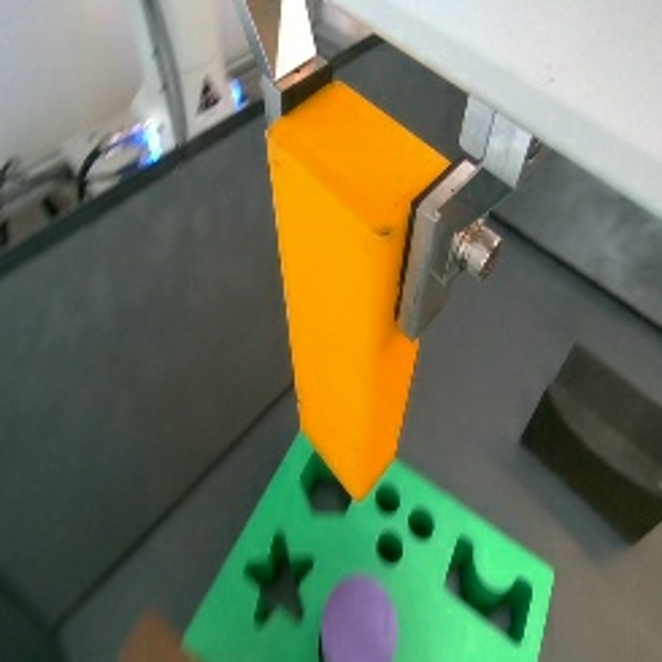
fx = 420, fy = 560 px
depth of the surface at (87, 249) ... 37 cm
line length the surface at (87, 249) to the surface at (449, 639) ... 38 cm
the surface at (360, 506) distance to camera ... 36 cm
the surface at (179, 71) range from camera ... 54 cm
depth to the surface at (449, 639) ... 31 cm
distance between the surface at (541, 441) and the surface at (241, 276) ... 33 cm
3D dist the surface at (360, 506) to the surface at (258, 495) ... 11 cm
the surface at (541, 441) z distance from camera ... 43 cm
